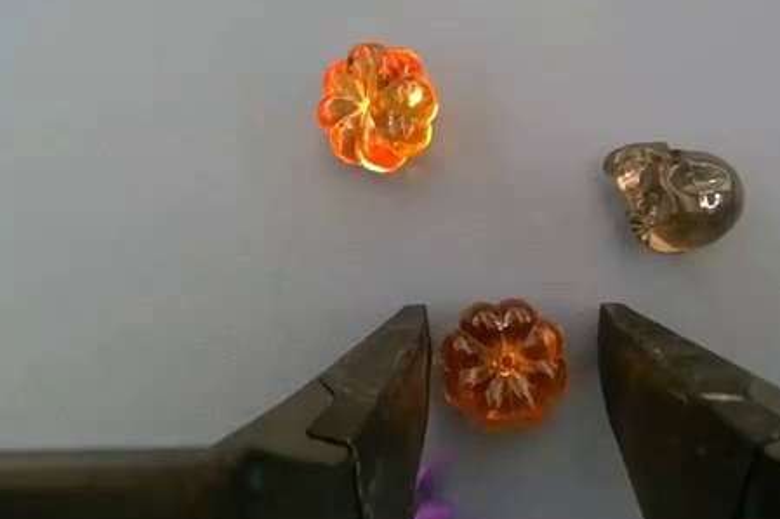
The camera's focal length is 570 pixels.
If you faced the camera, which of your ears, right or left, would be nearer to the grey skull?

Left

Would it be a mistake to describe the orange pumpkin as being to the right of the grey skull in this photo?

Yes

